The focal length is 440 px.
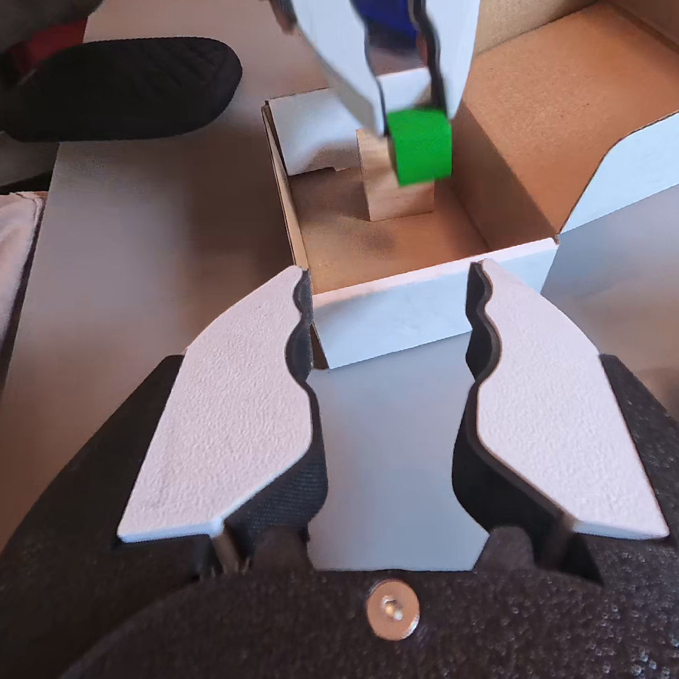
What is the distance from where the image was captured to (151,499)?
0.234 feet

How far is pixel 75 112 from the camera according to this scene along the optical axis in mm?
341

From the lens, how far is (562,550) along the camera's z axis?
6.3 centimetres

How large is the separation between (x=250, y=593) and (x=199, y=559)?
1.2cm

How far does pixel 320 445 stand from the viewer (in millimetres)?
78

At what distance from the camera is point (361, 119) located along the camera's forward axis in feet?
0.602

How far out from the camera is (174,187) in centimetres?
30.7

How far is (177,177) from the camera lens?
313 millimetres

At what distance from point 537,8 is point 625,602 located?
29.0cm

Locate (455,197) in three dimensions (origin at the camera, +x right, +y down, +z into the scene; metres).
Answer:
(0.073, -0.088, 0.261)

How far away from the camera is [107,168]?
0.328 m

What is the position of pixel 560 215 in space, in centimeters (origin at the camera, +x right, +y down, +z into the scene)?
(9.5, -5.3, 17.4)

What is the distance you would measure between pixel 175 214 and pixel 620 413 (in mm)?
283

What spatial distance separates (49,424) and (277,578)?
211 millimetres

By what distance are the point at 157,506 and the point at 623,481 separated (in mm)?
69

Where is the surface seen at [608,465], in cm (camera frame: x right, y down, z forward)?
(4.3, 2.0, 6.7)

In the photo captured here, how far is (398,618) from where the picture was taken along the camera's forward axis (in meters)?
0.055
